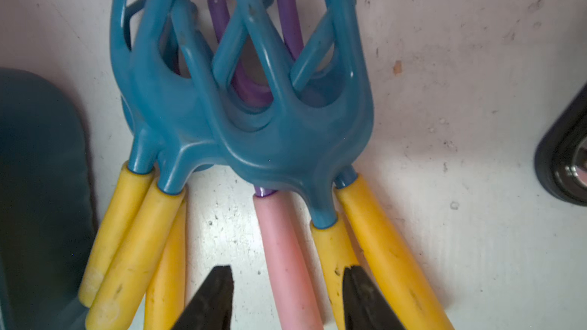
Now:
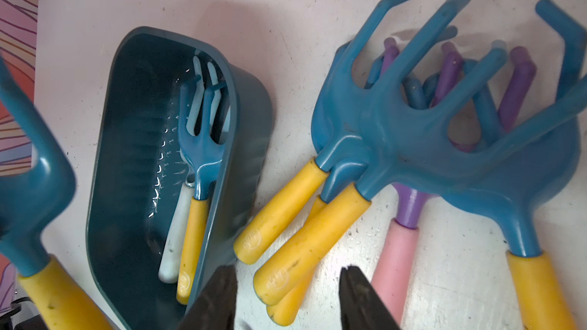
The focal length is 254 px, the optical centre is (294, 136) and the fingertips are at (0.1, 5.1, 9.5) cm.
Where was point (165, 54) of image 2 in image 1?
out of view
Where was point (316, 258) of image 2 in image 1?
[142, 274]
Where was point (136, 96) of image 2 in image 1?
out of view
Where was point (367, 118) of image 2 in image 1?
[143, 103]
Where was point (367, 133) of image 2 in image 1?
[152, 120]
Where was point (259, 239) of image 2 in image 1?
[100, 277]
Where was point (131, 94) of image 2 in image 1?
out of view
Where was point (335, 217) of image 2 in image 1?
[145, 225]
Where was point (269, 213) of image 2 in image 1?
[100, 243]
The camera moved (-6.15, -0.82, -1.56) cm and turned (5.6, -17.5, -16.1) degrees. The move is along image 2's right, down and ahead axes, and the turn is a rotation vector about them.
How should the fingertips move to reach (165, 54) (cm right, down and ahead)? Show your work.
Match in image 1: out of view, so can't triangulate
Depth ~ 25.4 cm
Right of the camera ~ -12.9 cm
Down from the camera ~ -7.7 cm
Offset = (right, down, depth) - fingertips = (-12.9, -7.7, 25.4) - (0.1, 5.1, 9.5) = (-13.0, -12.8, 15.9) cm
Between the fingers? no
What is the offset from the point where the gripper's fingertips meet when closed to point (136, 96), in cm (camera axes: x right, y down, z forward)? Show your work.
Match in image 1: out of view, so can't triangulate
Depth ~ 26.8 cm
Right of the camera ~ -16.7 cm
Down from the camera ~ -3.9 cm
Offset = (right, down, depth) - fingertips = (-16.7, -3.9, 26.8) - (0.1, 5.1, 9.5) = (-16.8, -9.0, 17.3) cm
Between the fingers? no
